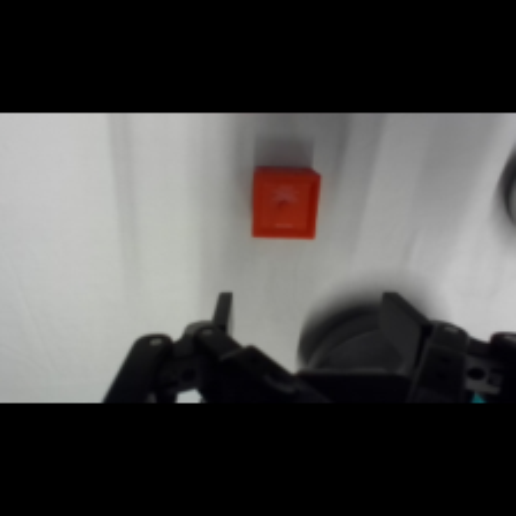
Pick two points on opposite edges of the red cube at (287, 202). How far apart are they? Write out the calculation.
Physical size: about 5.2 cm
Opposite edges: (255, 201), (317, 204)
Size in pixels = sqrt((317 - 255)^2 + (204 - 201)^2) = 62 px
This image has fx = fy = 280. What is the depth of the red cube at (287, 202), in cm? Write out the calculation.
Distance from the camera = focal length * physical size / size in pixels = 280 * 5.2 / 62 = 23.5 cm
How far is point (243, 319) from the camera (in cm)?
33.7
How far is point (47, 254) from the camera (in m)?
0.32
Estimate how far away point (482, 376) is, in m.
0.10
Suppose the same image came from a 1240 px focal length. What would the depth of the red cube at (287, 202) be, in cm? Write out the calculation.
Distance from the camera = focal length * physical size / size in pixels = 1240 * 5.2 / 62 = 104.0 cm
